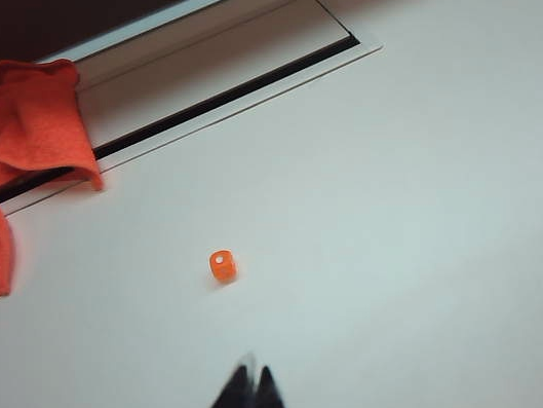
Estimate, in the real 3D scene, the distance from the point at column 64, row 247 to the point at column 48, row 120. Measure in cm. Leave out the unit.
9.7

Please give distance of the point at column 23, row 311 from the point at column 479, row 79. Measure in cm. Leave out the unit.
32.0

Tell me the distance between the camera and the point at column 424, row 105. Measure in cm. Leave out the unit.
30.4

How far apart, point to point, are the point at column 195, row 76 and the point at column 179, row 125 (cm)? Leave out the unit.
5.5

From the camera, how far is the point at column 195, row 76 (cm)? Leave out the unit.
37.8

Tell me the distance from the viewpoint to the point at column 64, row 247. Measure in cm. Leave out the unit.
30.3

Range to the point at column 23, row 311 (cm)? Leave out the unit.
28.0

